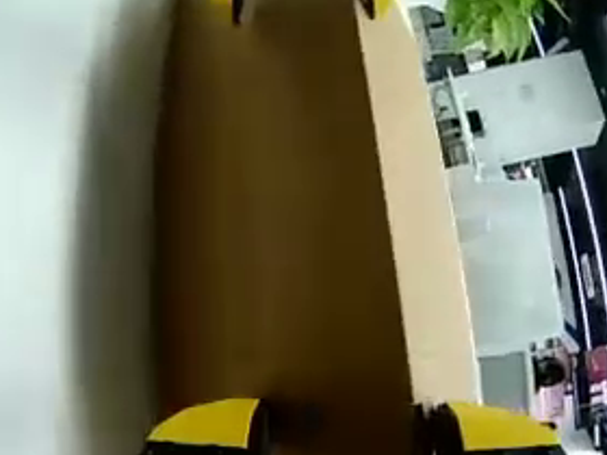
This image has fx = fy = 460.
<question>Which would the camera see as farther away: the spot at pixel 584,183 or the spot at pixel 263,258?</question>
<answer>spot at pixel 584,183</answer>
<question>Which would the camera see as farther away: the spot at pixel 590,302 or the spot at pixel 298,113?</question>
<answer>spot at pixel 590,302</answer>
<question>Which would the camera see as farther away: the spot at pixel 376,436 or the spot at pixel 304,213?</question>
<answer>spot at pixel 304,213</answer>
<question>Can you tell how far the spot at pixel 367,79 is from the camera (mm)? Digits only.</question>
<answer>137</answer>
